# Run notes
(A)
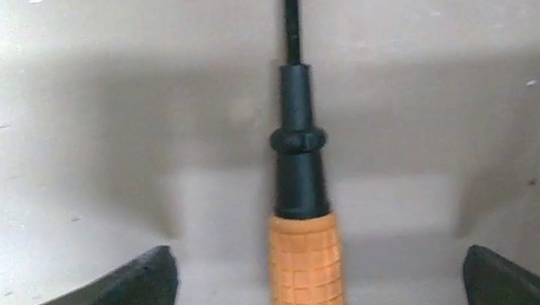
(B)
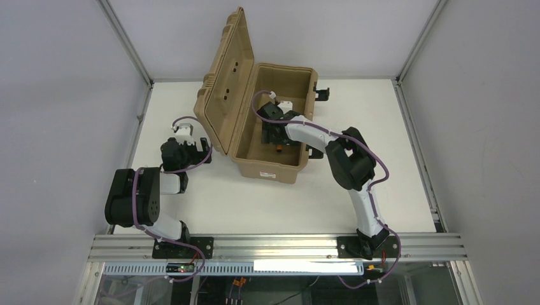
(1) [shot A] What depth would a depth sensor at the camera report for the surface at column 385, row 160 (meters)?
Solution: 0.146
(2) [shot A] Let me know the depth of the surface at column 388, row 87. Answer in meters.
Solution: 0.141
